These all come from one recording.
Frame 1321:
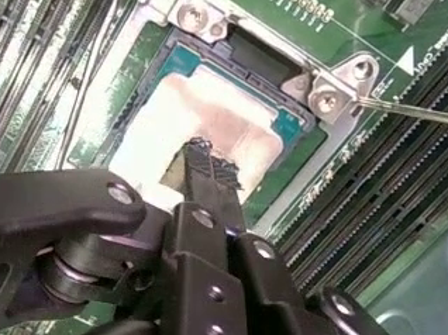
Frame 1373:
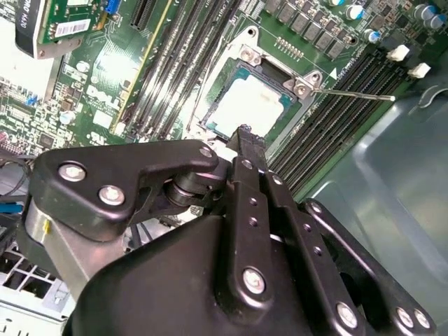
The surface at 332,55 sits 18.7 cm from the camera.
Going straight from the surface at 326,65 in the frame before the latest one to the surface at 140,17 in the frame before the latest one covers 5.6 cm.
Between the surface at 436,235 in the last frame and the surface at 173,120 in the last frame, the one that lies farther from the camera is the surface at 173,120 in the last frame.
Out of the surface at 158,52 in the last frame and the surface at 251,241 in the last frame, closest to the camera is the surface at 251,241 in the last frame.
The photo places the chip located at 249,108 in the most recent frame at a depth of 20.7 cm.
